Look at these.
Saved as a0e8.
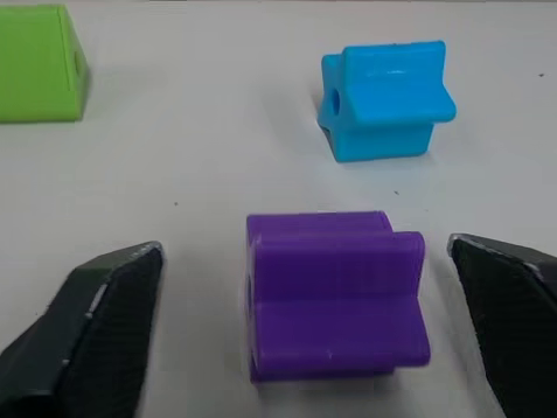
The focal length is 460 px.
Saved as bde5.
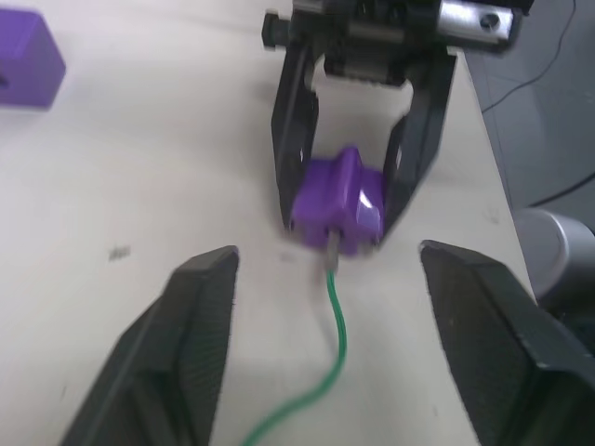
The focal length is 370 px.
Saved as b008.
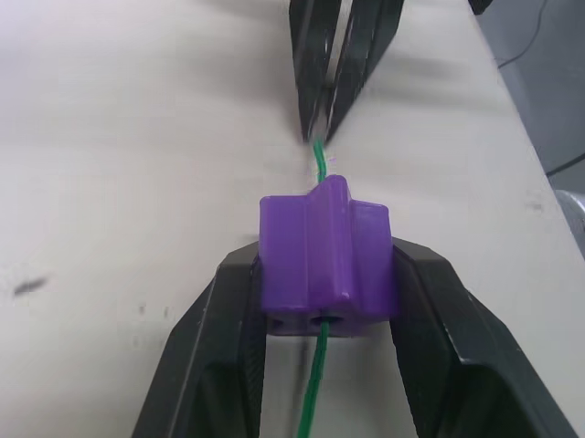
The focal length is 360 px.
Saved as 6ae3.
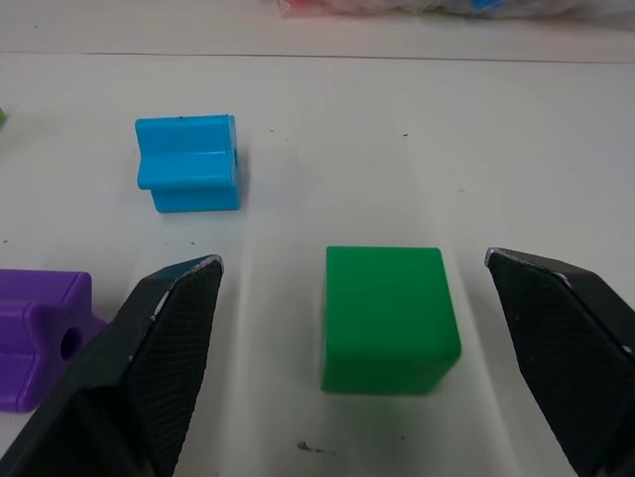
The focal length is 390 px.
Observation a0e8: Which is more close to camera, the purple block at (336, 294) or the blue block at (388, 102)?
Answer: The purple block.
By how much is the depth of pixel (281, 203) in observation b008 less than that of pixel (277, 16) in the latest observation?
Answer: 16.8cm.
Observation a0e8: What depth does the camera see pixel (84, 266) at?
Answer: Approximately 7.4cm.
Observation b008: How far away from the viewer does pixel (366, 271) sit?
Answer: Approximately 7.9cm.
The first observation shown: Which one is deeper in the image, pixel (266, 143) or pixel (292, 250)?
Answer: Pixel (266, 143).
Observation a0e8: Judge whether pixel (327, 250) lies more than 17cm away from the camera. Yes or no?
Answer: No.
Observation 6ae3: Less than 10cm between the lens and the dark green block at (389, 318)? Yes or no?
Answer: Yes.
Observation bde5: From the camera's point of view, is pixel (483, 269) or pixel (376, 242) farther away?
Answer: Pixel (376, 242).
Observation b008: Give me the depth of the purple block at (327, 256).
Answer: Approximately 7.5cm.
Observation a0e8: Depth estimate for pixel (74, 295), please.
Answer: Approximately 6.7cm.
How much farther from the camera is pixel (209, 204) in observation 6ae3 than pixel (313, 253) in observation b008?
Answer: 5.7cm.
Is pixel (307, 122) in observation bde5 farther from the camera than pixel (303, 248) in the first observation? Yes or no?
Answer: Yes.
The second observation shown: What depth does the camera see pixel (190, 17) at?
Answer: Approximately 20.8cm.
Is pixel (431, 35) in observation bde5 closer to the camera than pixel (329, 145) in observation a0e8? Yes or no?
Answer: Yes.
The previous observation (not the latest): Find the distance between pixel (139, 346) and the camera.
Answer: Approximately 8.6cm.
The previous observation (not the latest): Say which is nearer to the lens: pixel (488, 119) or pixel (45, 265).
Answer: Pixel (45, 265).
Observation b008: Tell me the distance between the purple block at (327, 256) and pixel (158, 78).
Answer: Approximately 10.0cm.
